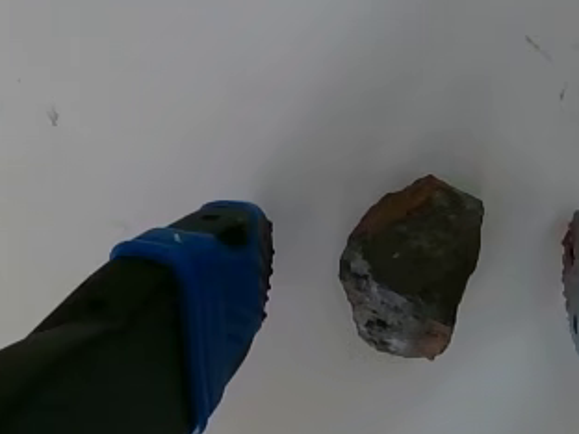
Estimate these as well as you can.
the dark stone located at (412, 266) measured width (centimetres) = 1.9
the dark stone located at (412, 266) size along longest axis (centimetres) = 2.8
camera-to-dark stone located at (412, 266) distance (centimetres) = 10.6
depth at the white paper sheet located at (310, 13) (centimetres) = 11.1
